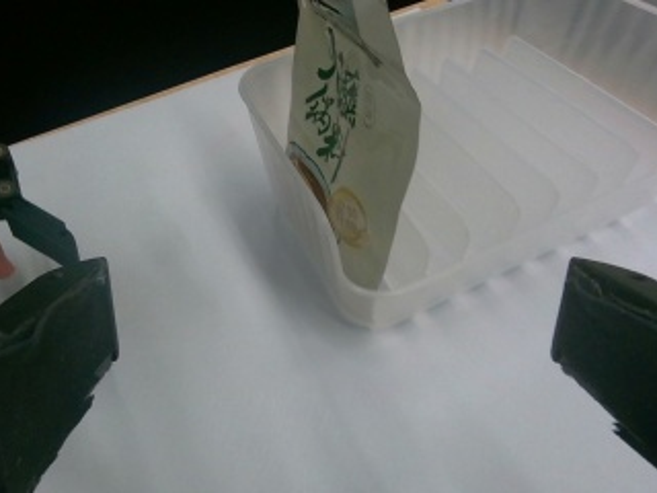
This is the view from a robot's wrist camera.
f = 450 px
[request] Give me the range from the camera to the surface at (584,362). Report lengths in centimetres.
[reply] 8.3 cm.
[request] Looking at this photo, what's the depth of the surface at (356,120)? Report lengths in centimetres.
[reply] Approximately 18.4 cm.
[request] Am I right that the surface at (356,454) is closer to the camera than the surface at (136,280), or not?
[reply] yes
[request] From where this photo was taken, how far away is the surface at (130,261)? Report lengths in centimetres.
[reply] The surface at (130,261) sits about 27.8 cm away.
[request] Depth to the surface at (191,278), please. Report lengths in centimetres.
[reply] I'd say 27.0 cm.
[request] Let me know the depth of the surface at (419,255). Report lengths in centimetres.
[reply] About 26.9 cm from the camera.
